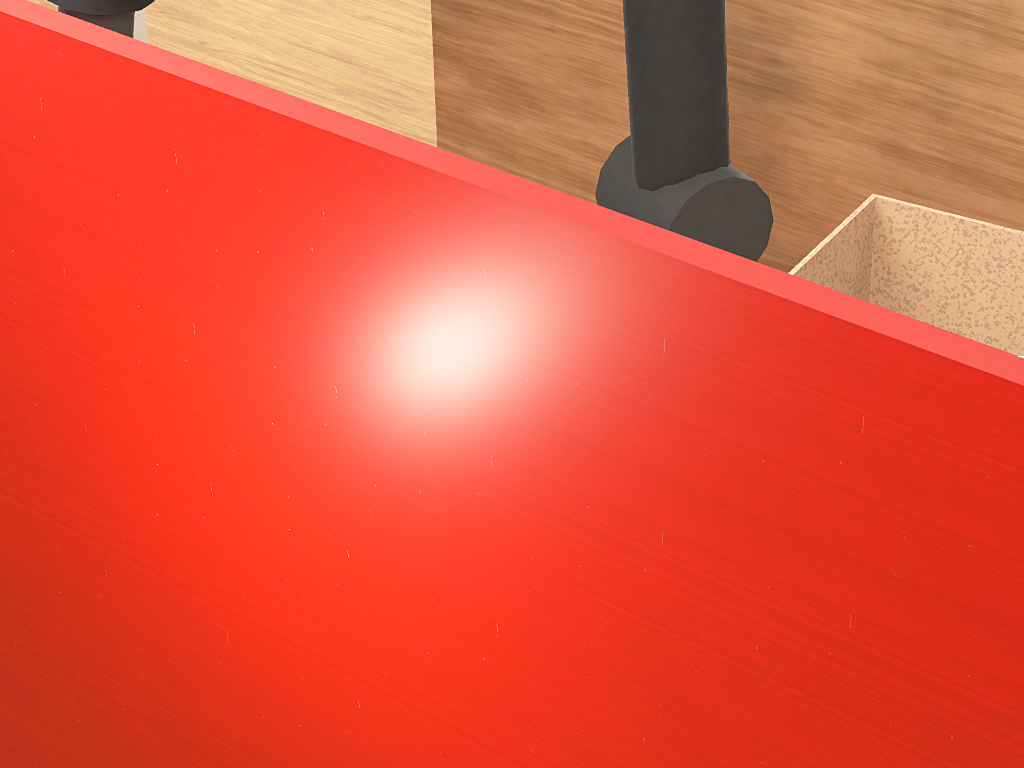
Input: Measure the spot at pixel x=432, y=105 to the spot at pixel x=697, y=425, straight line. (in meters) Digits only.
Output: 3.40
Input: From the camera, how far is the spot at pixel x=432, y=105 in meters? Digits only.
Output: 4.56
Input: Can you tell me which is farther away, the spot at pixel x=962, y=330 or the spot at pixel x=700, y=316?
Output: spot at pixel x=962, y=330
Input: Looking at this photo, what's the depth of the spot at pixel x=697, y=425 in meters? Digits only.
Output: 1.21
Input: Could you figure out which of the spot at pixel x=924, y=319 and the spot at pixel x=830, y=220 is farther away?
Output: spot at pixel x=830, y=220
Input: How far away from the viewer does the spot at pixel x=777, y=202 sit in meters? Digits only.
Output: 2.51
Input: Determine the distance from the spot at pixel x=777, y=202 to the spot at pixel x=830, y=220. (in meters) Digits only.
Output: 0.06
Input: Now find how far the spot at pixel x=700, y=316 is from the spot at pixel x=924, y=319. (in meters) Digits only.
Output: 0.79
